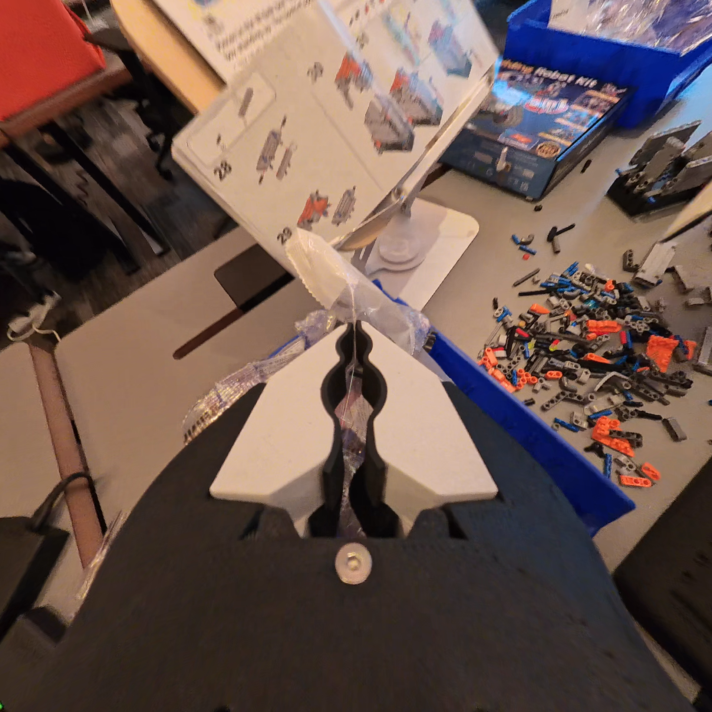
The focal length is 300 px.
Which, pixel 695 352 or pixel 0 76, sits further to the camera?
pixel 0 76

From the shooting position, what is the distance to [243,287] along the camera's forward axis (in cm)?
47.8

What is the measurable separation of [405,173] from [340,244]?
84mm

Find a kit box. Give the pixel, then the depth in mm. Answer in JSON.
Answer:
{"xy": [539, 127], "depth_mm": 452}

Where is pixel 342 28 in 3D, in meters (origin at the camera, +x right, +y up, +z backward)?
(-0.010, 0.242, -0.221)

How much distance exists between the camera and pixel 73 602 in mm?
289

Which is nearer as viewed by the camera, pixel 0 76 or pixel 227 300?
pixel 227 300

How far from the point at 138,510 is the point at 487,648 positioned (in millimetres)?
66

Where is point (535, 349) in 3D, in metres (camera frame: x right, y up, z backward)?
(0.219, 0.007, -0.365)

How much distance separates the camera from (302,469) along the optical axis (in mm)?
68

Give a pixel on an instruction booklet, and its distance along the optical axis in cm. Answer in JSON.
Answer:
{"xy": [327, 115], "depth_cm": 22.4}

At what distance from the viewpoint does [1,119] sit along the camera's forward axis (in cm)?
97.1

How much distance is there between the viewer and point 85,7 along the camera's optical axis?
46.75 inches

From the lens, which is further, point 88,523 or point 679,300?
point 679,300

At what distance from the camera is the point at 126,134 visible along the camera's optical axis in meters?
2.27

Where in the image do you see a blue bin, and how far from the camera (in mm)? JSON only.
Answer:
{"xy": [520, 424], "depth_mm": 256}

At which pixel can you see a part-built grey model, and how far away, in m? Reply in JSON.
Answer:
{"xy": [662, 165], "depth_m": 0.391}

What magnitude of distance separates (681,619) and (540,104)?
65.4 centimetres

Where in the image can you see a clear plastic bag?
[346,285]

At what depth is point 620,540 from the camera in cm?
27.9

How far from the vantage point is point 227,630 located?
0.04m

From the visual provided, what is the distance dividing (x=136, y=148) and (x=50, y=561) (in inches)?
111.75
